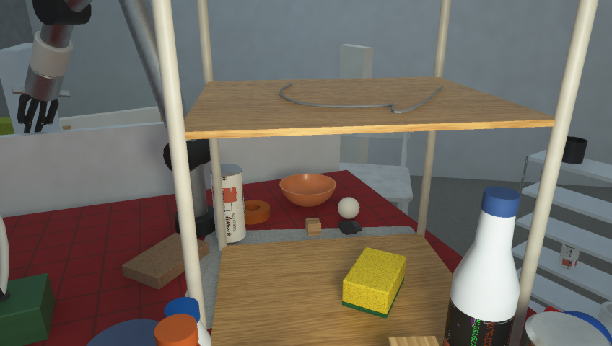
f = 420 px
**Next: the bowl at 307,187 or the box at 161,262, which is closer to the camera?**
The box

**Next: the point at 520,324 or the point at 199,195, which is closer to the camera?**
The point at 520,324

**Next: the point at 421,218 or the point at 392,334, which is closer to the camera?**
The point at 392,334

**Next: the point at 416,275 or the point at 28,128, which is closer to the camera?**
The point at 416,275

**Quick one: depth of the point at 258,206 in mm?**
840 millimetres

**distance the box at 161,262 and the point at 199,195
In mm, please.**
144 millimetres

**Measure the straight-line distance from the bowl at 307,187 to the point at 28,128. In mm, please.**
597 millimetres

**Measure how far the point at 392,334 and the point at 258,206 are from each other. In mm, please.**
403 millimetres

